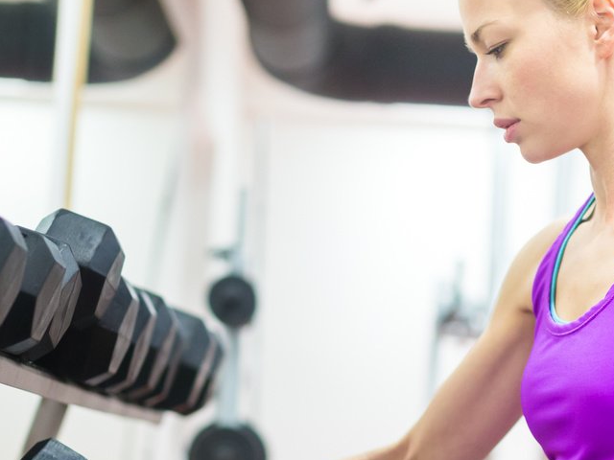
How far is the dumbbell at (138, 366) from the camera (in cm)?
144.6
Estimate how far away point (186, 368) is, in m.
1.68
